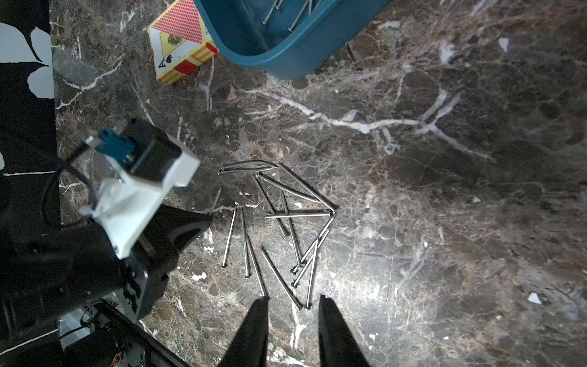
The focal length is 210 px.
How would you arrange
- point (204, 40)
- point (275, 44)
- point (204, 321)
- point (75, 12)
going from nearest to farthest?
1. point (275, 44)
2. point (204, 40)
3. point (204, 321)
4. point (75, 12)

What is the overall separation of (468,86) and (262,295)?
25.7 centimetres

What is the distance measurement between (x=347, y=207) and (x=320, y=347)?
118mm

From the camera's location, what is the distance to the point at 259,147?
0.22 metres

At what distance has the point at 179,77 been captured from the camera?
0.27m

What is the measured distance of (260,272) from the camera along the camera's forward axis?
235 mm

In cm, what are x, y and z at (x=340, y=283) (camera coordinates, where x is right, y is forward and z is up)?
(4.7, 19.4, -8.3)

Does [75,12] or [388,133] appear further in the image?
[75,12]

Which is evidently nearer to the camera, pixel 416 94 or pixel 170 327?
pixel 416 94

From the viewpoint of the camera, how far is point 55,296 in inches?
5.26

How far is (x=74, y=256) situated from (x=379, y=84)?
0.26 meters

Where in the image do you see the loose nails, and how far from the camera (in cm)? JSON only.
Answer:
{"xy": [279, 229], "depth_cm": 22.0}

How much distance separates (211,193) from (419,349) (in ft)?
0.84

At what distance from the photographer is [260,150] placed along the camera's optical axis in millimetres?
223

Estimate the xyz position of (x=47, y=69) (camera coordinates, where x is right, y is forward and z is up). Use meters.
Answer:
(-0.553, 0.467, 0.252)

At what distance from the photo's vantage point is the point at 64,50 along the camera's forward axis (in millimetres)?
412

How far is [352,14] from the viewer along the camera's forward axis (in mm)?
138

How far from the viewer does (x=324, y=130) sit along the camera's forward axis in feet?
0.62
